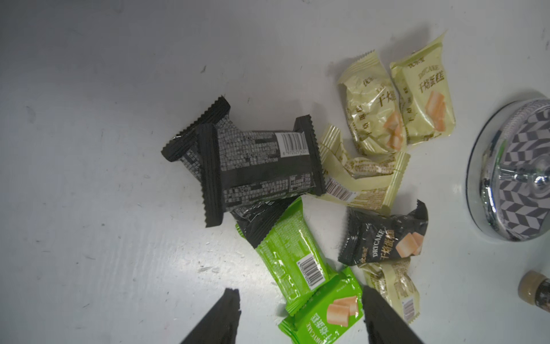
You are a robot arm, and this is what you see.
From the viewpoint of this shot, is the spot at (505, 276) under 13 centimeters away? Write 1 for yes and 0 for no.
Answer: 0
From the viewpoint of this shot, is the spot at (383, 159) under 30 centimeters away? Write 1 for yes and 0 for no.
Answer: 1
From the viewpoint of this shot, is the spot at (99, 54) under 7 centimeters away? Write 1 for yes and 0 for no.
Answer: 0
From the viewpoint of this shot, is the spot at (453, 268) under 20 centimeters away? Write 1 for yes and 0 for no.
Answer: 0
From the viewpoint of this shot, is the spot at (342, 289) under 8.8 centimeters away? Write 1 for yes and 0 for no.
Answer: 0
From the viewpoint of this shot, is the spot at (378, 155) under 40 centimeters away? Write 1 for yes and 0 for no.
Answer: 1
